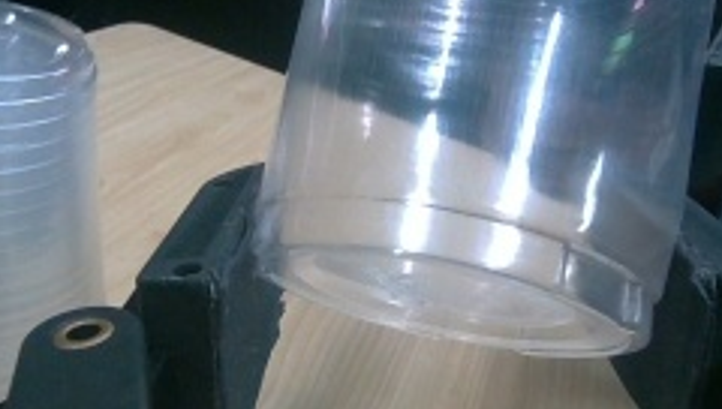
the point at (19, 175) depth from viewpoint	13.9 cm
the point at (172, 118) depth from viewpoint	53.5 cm
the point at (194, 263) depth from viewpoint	7.8 cm
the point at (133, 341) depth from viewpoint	7.0 cm
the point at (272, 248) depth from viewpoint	8.1 cm
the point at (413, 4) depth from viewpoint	7.5 cm
